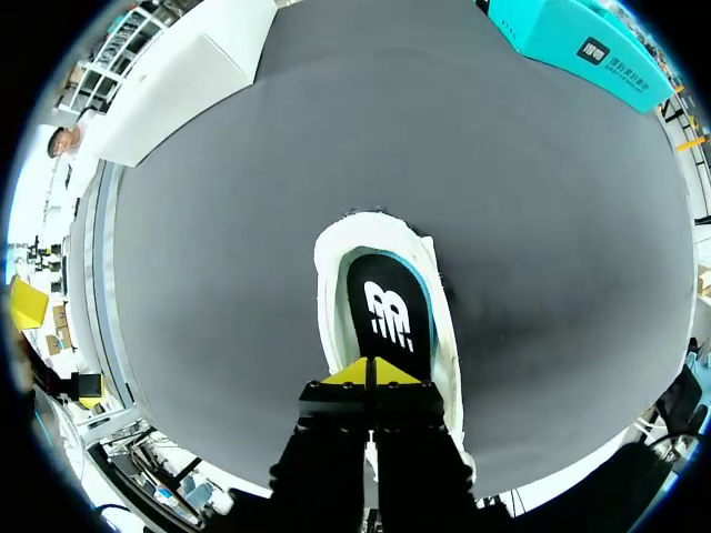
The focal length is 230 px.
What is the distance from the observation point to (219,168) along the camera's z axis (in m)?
0.233

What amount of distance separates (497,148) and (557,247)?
0.398 ft

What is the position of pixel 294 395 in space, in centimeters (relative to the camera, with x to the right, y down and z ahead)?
(-8.9, 14.1, 23.2)

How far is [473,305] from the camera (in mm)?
204

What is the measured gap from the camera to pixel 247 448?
0.833ft

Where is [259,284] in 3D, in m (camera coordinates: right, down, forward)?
(-0.121, 0.012, 0.230)

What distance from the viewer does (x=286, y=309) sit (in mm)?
227

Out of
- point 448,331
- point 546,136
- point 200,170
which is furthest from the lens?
point 200,170

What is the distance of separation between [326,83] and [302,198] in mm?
155

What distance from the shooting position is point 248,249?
231 millimetres

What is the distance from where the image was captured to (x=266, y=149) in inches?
8.78

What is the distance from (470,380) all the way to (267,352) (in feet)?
0.727

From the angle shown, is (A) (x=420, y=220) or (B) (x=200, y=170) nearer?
(A) (x=420, y=220)

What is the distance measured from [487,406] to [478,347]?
79 mm

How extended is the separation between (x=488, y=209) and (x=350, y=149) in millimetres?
148

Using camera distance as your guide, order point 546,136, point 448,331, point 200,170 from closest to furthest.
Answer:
point 448,331
point 546,136
point 200,170

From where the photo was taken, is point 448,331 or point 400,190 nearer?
point 448,331

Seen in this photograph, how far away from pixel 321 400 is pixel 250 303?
0.684 feet

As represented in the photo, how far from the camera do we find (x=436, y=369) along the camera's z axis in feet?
0.441

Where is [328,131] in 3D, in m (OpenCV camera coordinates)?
(-0.047, -0.151, 0.213)

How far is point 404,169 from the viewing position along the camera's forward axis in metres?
0.206

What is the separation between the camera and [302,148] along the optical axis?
0.713ft

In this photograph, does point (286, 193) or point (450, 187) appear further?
point (286, 193)
